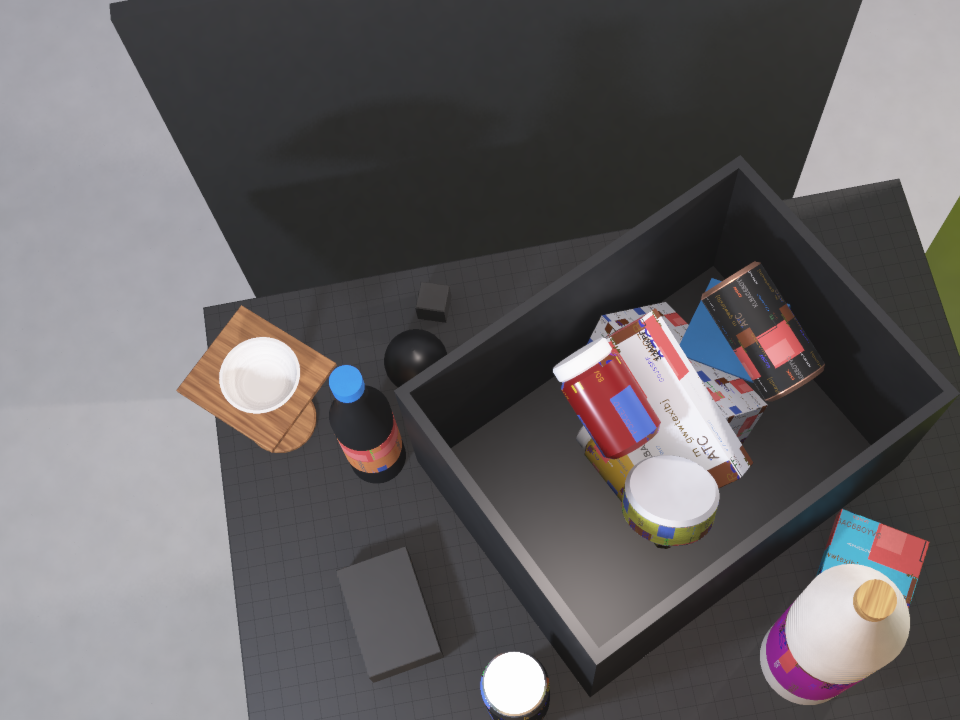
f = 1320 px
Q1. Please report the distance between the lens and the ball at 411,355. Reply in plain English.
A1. About 1.36 m.

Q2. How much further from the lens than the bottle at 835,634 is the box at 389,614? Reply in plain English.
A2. I'd say 0.25 m.

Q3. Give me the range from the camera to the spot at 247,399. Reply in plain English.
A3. I'd say 1.27 m.

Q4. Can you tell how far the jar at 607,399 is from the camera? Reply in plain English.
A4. Roughly 1.17 m from the viewpoint.

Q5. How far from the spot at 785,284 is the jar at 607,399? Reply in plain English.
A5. Around 0.26 m, point to point.

